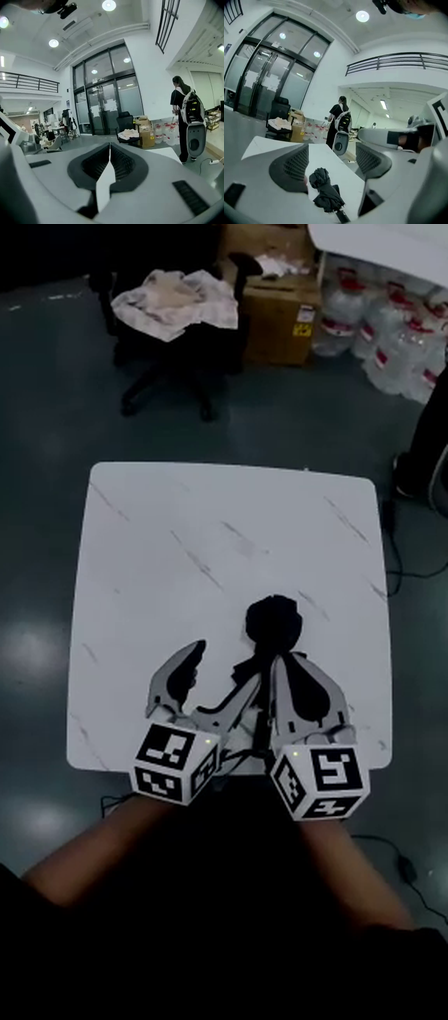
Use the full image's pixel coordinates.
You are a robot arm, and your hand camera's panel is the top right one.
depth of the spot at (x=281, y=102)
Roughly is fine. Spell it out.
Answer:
Five feet.
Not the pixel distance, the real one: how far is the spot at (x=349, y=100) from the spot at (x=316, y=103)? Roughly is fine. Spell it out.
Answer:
Six feet.
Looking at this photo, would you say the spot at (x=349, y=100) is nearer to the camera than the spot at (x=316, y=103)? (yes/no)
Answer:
No.
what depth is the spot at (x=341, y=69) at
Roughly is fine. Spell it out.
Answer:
Ten feet.
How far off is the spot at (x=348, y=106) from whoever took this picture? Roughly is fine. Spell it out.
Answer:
Twelve feet.
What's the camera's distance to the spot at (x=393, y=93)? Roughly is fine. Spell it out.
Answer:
Seven feet.
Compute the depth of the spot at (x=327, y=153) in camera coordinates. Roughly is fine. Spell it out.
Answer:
Two feet.
